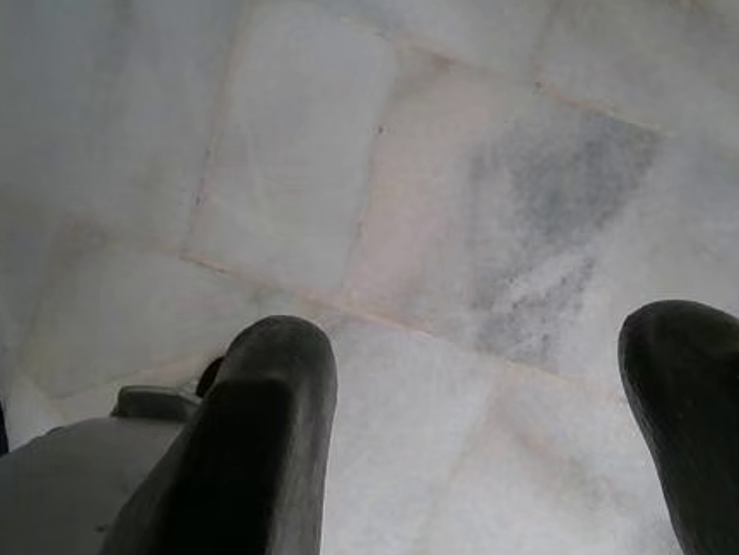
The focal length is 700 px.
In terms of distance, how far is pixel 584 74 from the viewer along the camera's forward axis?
65.3 centimetres

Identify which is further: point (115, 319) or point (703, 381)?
point (115, 319)

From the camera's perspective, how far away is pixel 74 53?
638 mm

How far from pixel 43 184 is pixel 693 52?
616mm

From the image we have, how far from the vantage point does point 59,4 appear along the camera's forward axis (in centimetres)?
63.9

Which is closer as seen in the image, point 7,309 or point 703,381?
point 703,381

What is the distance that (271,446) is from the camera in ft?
0.216

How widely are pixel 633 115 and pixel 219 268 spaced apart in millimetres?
413

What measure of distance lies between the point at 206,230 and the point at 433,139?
224 mm

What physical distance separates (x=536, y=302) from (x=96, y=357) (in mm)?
404

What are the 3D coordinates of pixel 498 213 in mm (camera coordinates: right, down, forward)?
(121, -59, 644)

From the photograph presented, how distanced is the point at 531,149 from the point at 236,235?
0.930 feet

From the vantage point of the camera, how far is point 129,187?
0.635m

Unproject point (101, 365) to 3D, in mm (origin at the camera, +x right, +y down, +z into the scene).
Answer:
(-240, 80, 630)

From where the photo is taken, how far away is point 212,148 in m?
0.638

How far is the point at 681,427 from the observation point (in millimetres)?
81

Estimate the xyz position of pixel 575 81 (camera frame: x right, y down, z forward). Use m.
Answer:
(0.195, -0.184, 0.653)

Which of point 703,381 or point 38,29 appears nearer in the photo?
point 703,381

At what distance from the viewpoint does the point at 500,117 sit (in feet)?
2.127

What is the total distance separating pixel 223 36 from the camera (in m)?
0.642

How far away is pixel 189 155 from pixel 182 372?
0.197m
